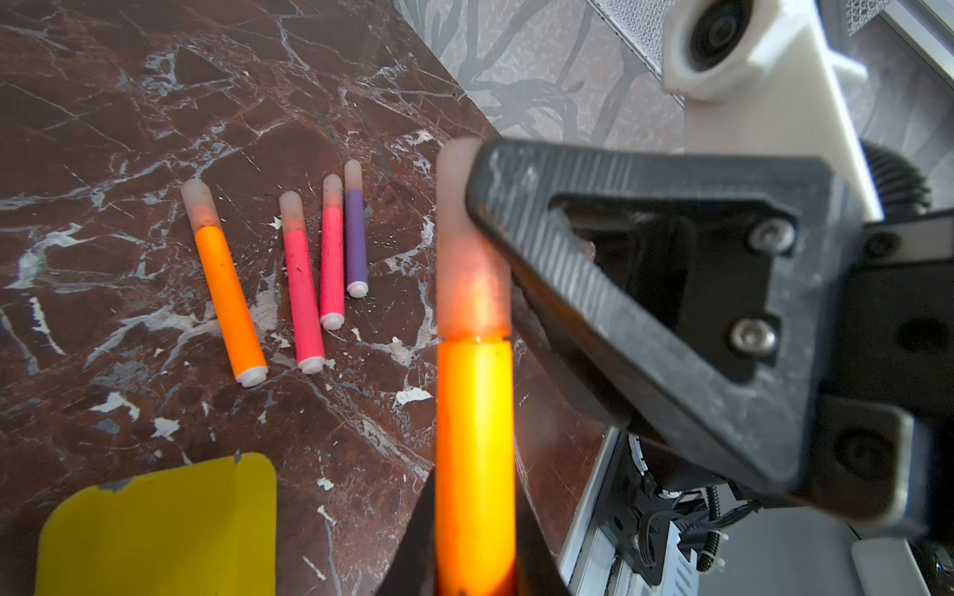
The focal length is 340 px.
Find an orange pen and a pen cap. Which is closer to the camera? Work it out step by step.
Orange pen: pixel (475, 524), depth: about 6.0 cm
Pen cap: pixel (197, 195), depth: about 21.6 cm
Depths: 6.0 < 21.6
Answer: orange pen
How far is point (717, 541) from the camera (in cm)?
33.4
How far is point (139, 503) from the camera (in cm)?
13.5
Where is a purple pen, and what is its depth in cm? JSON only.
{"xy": [356, 251], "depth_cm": 26.3}
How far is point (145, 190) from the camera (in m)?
0.214
